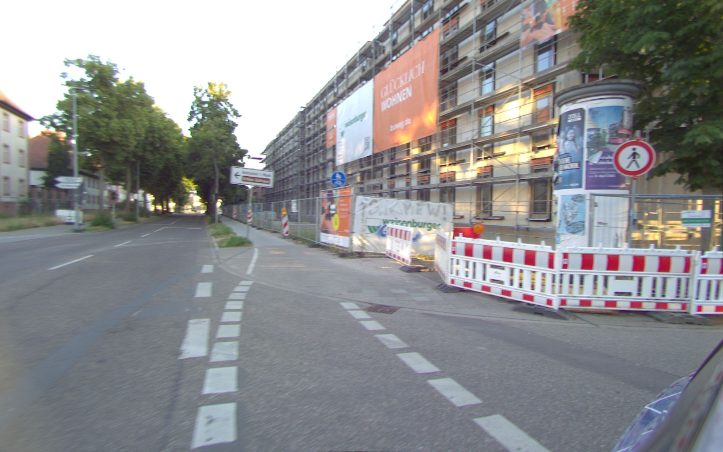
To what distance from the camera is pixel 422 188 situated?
84.9 ft

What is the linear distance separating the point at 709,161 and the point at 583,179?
9.74ft

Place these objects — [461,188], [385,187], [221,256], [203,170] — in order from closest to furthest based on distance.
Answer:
[221,256] → [461,188] → [385,187] → [203,170]

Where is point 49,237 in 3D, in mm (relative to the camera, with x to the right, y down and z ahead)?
(-14755, 728, 17980)

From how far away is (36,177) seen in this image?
59.8m

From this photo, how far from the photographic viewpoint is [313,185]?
51.2 metres

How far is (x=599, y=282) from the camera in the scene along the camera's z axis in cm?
621

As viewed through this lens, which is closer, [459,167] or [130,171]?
[459,167]

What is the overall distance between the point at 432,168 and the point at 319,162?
2238cm

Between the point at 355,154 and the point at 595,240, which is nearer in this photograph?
the point at 595,240

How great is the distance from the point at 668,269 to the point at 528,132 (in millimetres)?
12046

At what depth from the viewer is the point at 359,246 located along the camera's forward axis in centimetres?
1216

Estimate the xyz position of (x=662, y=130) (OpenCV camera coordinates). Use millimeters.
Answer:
(7185, -2068, 8767)

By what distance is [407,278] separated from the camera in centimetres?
869

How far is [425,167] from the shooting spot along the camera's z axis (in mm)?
25347

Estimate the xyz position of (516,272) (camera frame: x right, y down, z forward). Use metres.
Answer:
(3.60, 1.10, 8.43)

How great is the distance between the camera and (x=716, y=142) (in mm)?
7832

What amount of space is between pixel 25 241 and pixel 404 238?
15979 millimetres

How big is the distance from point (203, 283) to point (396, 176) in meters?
22.8

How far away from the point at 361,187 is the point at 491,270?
26622 millimetres

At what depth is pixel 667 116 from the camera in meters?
8.14

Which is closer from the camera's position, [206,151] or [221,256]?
[221,256]

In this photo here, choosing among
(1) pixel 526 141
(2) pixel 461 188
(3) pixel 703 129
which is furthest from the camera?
(2) pixel 461 188
